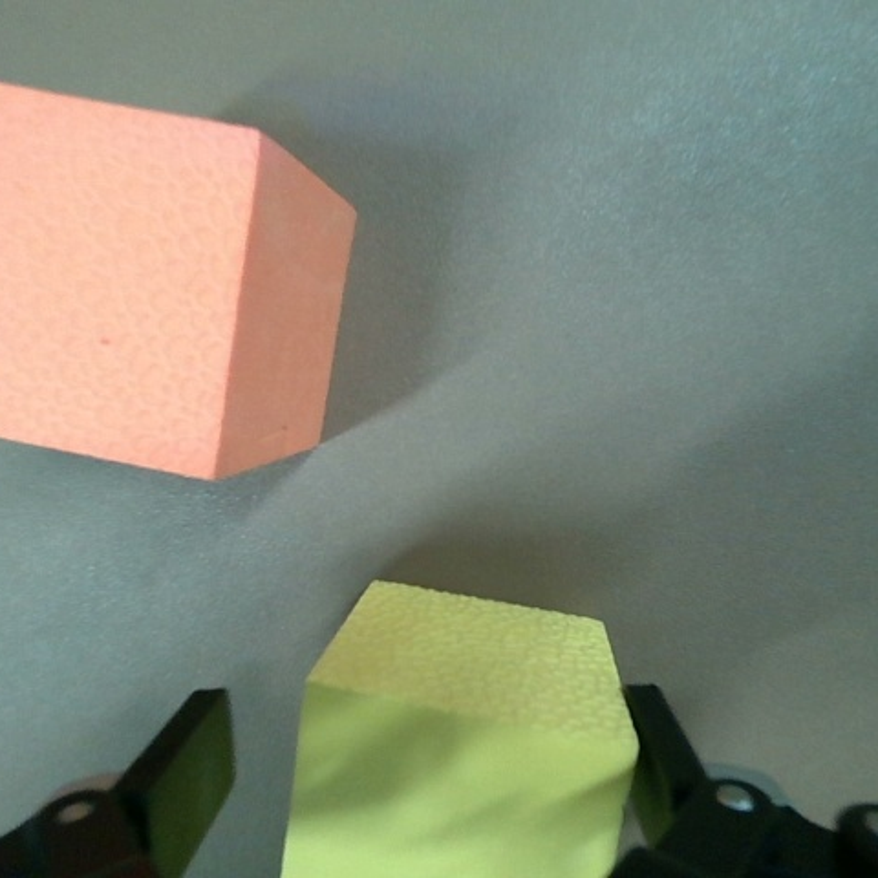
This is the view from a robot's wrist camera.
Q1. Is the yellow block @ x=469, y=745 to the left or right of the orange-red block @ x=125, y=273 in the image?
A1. Right.

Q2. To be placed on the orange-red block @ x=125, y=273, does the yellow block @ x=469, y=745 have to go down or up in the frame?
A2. Up.

